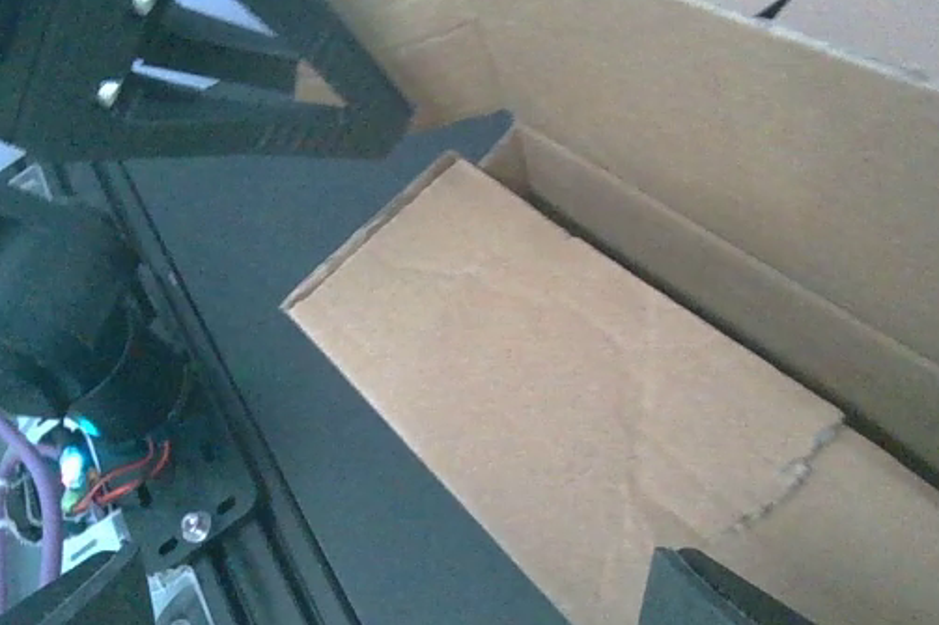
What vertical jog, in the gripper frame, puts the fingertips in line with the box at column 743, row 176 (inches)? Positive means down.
-1.6
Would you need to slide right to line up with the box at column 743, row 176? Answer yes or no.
Yes.
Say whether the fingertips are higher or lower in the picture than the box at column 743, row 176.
Lower.
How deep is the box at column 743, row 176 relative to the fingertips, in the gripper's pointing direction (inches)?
2.3
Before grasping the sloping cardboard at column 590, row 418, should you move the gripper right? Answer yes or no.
Yes.
